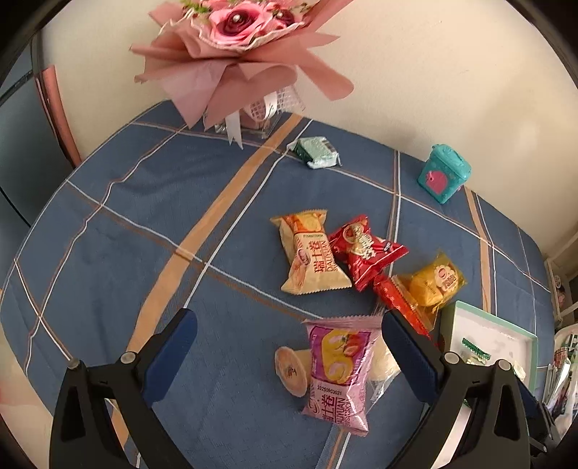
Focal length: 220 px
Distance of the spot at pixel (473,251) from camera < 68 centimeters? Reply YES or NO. YES
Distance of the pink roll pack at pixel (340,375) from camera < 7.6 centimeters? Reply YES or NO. NO
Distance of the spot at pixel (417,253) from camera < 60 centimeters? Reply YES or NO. YES
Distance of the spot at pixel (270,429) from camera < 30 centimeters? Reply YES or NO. YES
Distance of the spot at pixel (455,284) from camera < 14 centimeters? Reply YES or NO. NO
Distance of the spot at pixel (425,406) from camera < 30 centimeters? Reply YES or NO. YES
